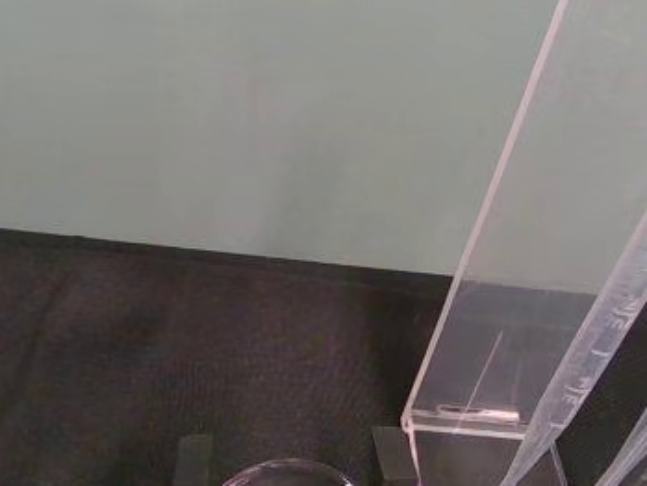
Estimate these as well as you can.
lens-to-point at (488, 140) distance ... 60.0 centimetres.
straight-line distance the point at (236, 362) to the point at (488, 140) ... 40.3 centimetres.
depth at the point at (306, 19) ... 52.1 centimetres.
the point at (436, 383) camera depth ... 25.8 centimetres.
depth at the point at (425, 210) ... 65.7 centimetres.
